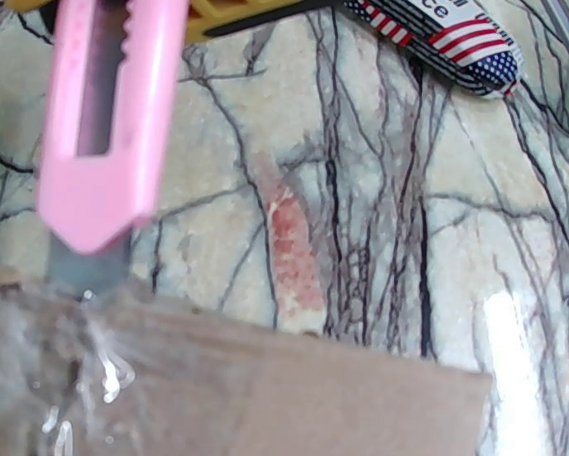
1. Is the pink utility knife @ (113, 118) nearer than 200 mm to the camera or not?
yep
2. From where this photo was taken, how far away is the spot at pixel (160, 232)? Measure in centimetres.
27.8 cm
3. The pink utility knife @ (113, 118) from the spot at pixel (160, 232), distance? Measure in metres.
0.188 m
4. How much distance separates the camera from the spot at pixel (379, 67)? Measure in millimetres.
314 mm
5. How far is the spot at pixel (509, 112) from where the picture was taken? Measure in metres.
0.303 m
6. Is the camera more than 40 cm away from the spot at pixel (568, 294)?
nope
